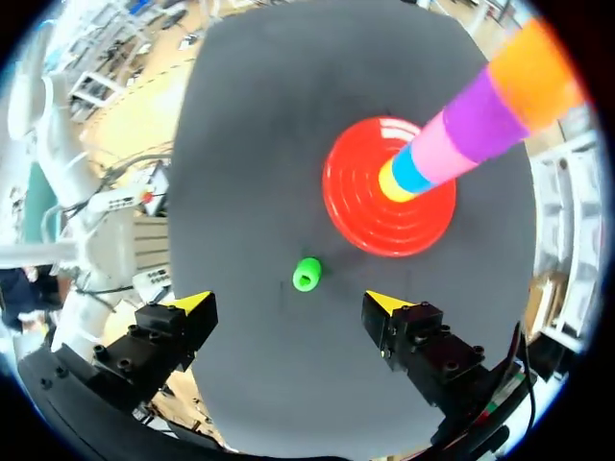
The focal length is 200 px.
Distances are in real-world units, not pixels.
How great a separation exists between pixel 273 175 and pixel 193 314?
0.657ft

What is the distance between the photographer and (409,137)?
19.6cm

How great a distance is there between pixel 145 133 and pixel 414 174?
1798 mm

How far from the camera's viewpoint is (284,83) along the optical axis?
24.7 cm

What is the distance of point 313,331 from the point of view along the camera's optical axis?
0.239 meters

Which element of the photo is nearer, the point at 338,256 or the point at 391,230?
the point at 391,230

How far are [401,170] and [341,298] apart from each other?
0.163 m

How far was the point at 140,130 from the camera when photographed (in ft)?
3.897

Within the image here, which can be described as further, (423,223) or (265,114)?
(265,114)

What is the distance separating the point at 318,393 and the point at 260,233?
0.882 feet

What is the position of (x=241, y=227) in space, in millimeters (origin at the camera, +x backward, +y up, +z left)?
(-255, -3, 70)

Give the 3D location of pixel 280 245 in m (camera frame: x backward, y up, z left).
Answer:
(-0.246, -0.025, 0.020)

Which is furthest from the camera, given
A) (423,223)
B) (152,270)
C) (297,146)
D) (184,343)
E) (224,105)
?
(152,270)

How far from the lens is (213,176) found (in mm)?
264

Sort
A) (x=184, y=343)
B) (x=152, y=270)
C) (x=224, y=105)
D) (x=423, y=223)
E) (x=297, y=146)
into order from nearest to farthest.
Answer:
(x=184, y=343)
(x=423, y=223)
(x=297, y=146)
(x=224, y=105)
(x=152, y=270)

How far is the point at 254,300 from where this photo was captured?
0.253 meters

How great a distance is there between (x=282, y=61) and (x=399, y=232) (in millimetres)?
305

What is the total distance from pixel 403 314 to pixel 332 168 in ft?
0.584

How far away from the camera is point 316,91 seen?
239 millimetres

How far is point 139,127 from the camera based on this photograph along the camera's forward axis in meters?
1.191

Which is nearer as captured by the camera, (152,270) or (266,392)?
(266,392)

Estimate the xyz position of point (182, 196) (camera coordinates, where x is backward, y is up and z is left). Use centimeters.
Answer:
(-27.4, 4.3, 17.4)

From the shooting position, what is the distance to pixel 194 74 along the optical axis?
0.279 metres
